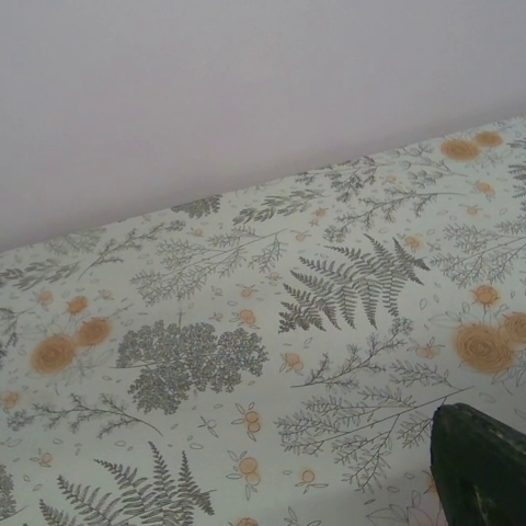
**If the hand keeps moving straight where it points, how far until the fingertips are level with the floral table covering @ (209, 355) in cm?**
26.4

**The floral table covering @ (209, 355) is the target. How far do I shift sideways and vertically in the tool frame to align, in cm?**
right by 0.6 / down by 17.4

